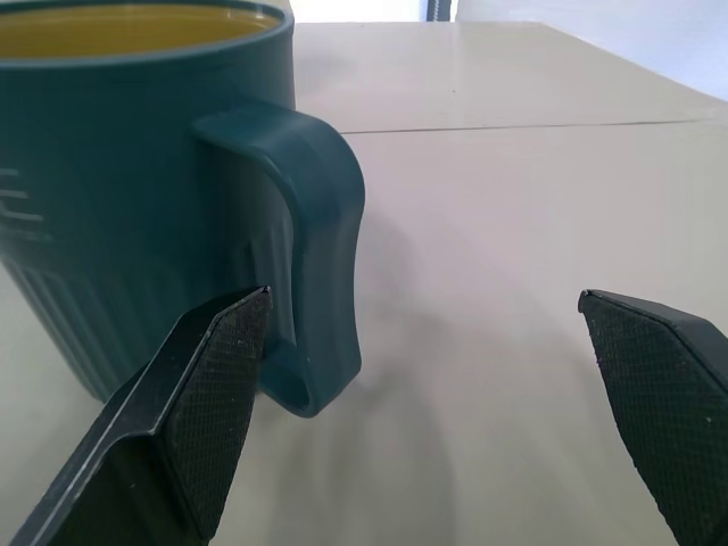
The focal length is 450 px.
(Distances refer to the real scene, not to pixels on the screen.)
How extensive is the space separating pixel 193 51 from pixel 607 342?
0.316 feet

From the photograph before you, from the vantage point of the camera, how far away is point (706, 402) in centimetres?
6.3

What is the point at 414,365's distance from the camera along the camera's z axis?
0.15 m

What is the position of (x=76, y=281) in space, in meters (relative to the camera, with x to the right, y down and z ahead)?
(-0.063, 0.002, 0.099)

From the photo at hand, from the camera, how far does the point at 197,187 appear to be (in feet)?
0.29

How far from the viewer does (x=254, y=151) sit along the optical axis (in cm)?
7.9

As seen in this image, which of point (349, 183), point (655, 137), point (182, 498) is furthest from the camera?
point (655, 137)

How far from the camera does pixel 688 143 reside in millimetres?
304

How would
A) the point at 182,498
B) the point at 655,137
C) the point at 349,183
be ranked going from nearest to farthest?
the point at 182,498 < the point at 349,183 < the point at 655,137

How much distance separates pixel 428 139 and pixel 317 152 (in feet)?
0.76

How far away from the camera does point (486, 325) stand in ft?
0.52

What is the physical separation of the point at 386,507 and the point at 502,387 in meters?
0.05

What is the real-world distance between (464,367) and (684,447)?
79 mm

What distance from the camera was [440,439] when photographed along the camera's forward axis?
127 millimetres

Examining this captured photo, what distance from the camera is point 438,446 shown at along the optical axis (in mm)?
126

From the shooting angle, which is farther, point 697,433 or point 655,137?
point 655,137

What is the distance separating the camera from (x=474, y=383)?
0.459 feet

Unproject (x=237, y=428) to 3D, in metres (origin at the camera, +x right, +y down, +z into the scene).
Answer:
(-0.021, 0.027, 0.078)

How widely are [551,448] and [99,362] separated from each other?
4.90 inches

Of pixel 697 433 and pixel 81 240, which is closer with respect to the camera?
pixel 697 433

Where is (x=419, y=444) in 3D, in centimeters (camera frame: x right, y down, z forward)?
(1.7, 4.9, 12.6)

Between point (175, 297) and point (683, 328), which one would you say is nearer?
point (683, 328)

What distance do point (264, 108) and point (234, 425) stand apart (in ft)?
0.20
